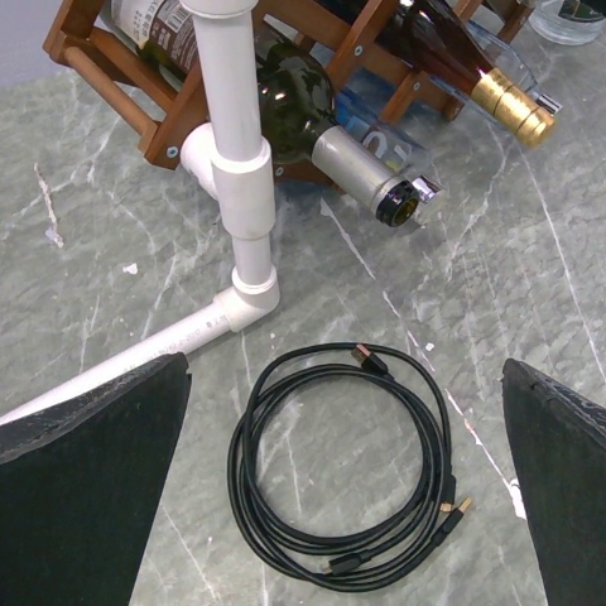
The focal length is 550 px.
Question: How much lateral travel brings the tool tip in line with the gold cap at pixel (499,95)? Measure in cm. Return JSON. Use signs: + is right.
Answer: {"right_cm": 10.3}

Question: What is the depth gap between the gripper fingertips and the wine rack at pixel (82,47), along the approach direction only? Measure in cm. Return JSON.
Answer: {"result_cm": 27.5}

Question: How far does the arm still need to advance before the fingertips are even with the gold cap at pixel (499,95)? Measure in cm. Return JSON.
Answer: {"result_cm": 30.0}

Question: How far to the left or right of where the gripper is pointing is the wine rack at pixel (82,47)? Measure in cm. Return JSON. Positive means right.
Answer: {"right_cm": -18.4}

